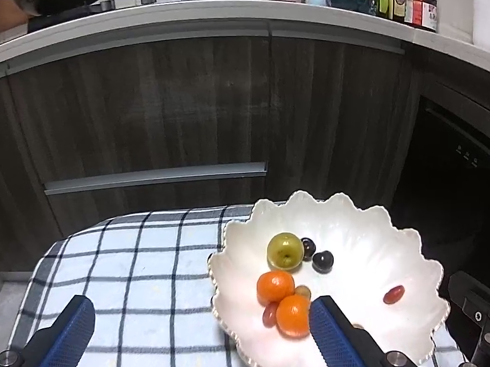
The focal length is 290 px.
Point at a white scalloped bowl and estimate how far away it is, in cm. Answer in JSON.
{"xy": [378, 256], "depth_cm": 35.0}
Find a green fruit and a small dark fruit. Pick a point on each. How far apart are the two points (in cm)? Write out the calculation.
Green fruit: pixel (286, 248), depth ≈ 35.1 cm
Small dark fruit: pixel (323, 261), depth ≈ 35.6 cm
Difference across the image ≈ 5.7 cm
Depth difference = 35.6 - 35.1 = 0.5 cm
Distance = sqrt(difference across the image^2 + depth difference^2) = sqrt(5.7^2 + 0.5^2) = 5.7 cm
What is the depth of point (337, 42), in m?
0.509
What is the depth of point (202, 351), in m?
0.303
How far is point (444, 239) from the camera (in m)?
0.529
